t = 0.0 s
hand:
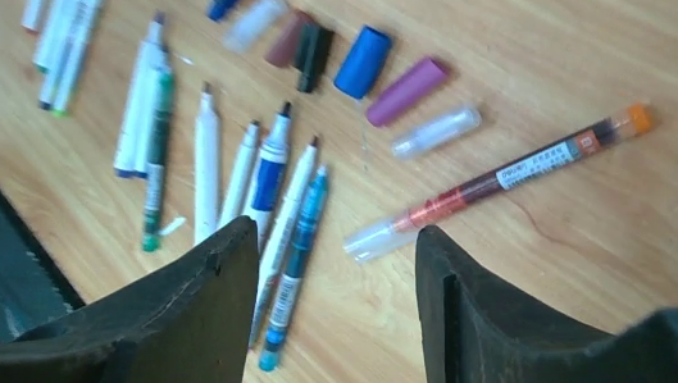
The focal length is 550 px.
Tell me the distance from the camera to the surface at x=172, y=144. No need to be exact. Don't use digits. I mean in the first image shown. thirty-five centimetres
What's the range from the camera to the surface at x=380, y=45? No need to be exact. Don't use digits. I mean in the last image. twenty-four centimetres
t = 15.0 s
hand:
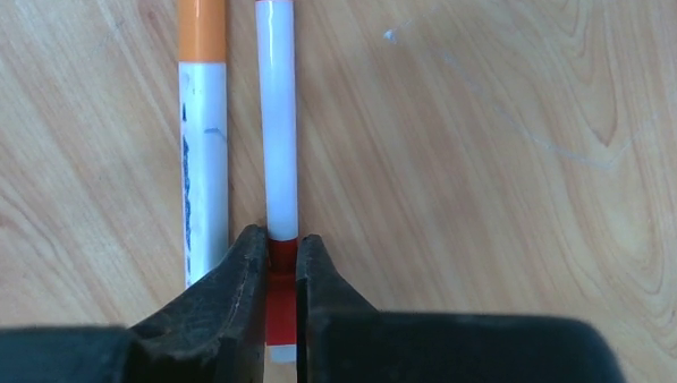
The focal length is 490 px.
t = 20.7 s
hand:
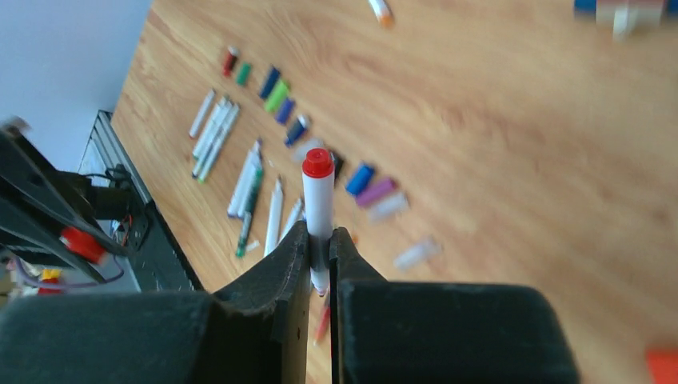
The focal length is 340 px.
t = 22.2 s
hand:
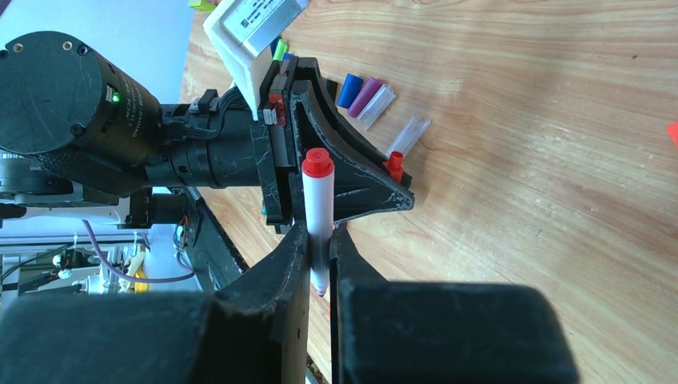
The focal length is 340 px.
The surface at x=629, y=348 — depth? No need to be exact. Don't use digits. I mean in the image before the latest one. twenty-one centimetres
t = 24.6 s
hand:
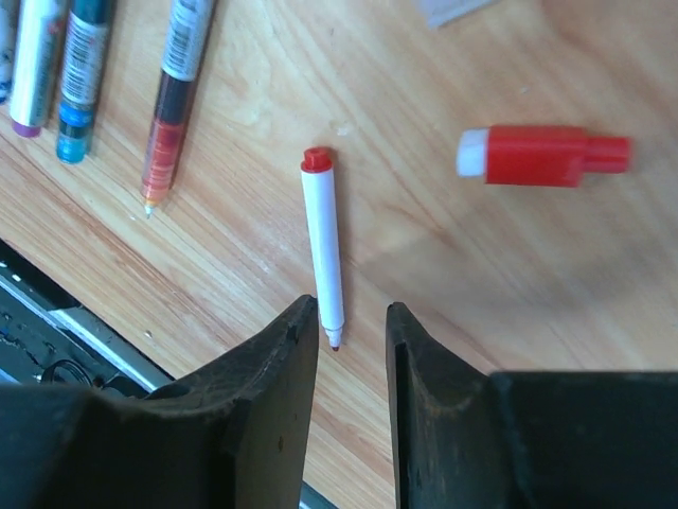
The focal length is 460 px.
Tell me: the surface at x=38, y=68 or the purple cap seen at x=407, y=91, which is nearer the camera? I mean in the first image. the purple cap seen at x=407, y=91
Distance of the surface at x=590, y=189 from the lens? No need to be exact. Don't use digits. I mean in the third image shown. twenty-three centimetres
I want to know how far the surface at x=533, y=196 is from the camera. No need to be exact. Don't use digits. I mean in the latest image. thirteen centimetres
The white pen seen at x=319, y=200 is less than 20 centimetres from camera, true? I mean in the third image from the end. yes
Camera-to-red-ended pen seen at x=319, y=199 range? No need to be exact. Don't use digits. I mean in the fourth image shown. eleven centimetres
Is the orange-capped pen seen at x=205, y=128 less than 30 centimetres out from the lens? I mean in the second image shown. yes
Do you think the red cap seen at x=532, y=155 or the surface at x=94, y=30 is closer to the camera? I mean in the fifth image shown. the red cap seen at x=532, y=155
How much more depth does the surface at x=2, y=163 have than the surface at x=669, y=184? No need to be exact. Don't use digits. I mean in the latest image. nine centimetres
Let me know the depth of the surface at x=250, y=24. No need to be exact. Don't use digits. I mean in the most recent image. thirteen centimetres
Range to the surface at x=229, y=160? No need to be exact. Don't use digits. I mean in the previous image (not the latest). twenty-one centimetres
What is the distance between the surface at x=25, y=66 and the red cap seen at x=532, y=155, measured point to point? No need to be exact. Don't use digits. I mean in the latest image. sixteen centimetres
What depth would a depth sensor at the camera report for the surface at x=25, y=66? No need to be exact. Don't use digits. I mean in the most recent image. sixteen centimetres
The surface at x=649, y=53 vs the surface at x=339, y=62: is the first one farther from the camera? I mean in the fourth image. no
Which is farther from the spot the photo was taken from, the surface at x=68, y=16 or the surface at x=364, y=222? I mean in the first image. the surface at x=68, y=16
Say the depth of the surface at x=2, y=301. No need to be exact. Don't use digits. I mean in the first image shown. fifty-one centimetres
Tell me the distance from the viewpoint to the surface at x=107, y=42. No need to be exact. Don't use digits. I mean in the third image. seventy-four centimetres
